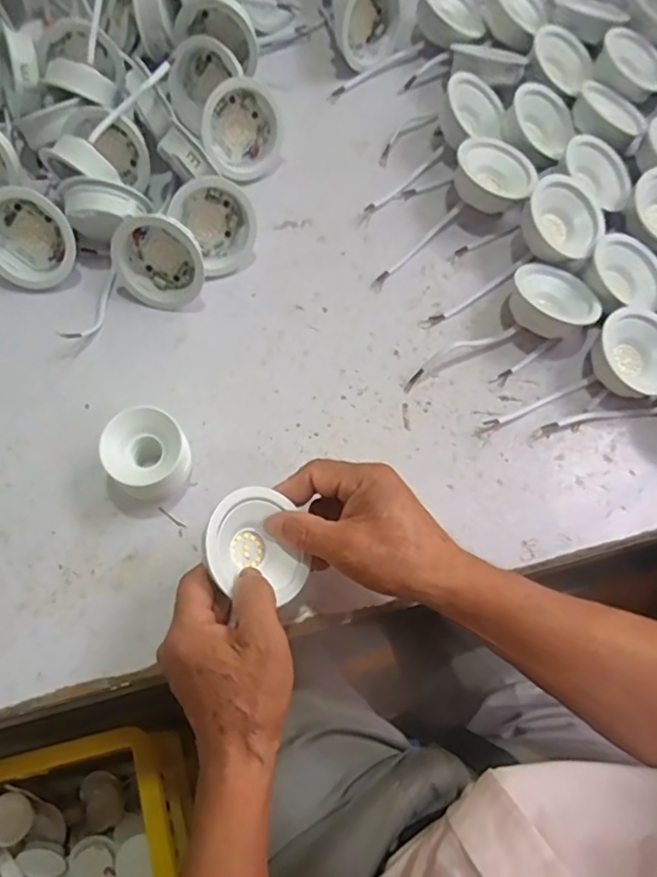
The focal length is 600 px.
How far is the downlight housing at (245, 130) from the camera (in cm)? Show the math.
Opposite edges: (241, 76), (241, 184)
Physical size ≈ 9.3 cm
Size in pixels = 184 - 76 = 108 px
Distance = focal length × physical size / size in pixels = 600 × 9.3 / 108 = 51.7 cm
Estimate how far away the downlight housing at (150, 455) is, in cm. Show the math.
Opposite edges: (145, 406), (145, 503)
Physical size ≈ 7.0 cm
Size in pixels = 503 - 406 = 97 px
Distance = focal length × physical size / size in pixels = 600 × 7.0 / 97 = 43.3 cm
